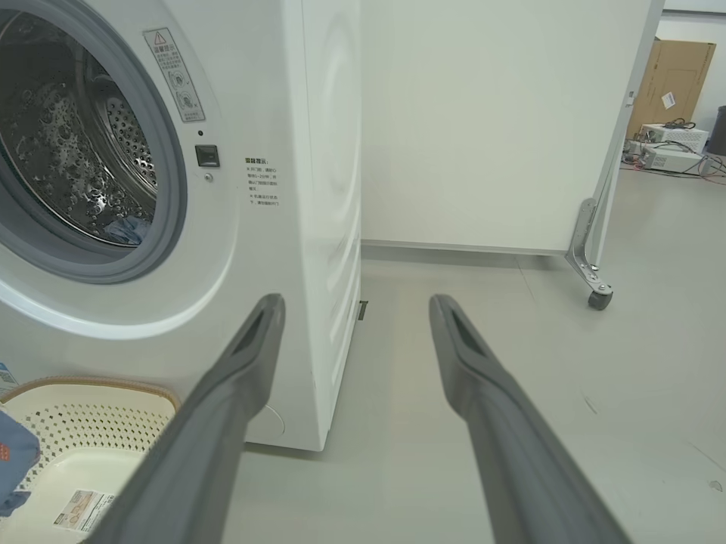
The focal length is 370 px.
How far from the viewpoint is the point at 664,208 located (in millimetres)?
1566

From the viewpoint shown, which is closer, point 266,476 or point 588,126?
point 266,476

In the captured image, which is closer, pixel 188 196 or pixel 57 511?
pixel 188 196

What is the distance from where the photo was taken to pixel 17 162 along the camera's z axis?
478mm

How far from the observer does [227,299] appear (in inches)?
16.58

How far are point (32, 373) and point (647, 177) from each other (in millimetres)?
2551

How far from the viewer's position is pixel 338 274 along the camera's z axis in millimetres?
583

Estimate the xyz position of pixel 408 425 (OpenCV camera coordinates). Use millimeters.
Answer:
(77, 264, 643)

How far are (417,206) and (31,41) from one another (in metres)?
0.83

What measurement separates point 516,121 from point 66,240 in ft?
3.09

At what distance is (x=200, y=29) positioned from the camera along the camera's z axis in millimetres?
286

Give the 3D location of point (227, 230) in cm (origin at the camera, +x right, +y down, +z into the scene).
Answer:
(-14.8, -4.6, 39.1)

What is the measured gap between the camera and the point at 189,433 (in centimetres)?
6.1

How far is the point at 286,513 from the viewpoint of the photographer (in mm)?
508

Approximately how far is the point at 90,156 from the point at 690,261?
1590mm

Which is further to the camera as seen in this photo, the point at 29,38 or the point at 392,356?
the point at 392,356

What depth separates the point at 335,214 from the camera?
52.0cm

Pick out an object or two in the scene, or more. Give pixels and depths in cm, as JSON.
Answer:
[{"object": "basket", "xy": [86, 423], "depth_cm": 54.9}]
